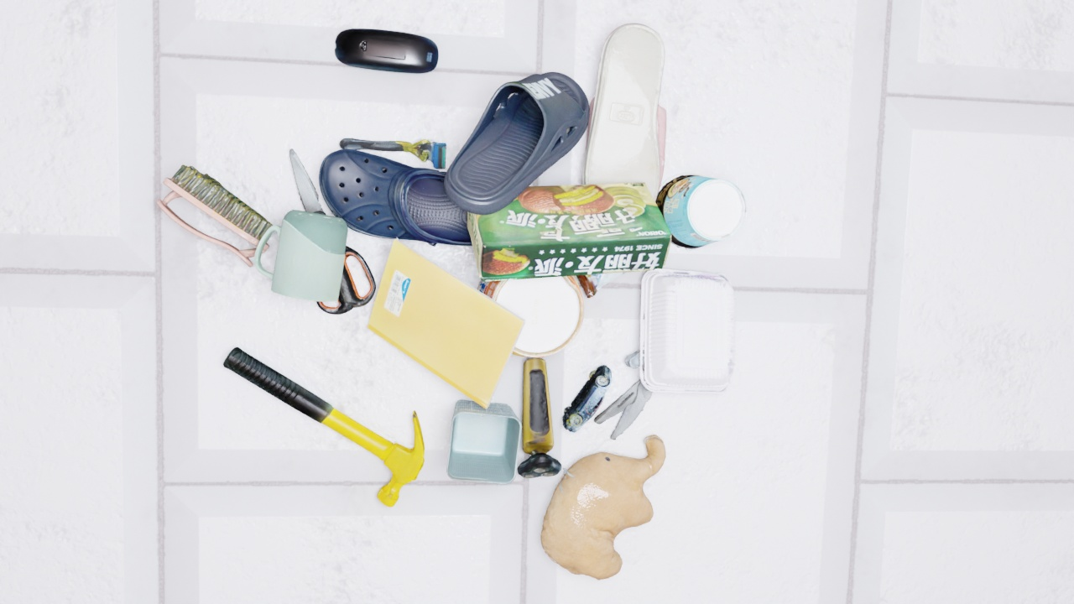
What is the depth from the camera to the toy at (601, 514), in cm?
107.9
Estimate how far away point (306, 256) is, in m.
0.942
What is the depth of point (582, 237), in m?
0.939
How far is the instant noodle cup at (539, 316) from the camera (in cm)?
102.4
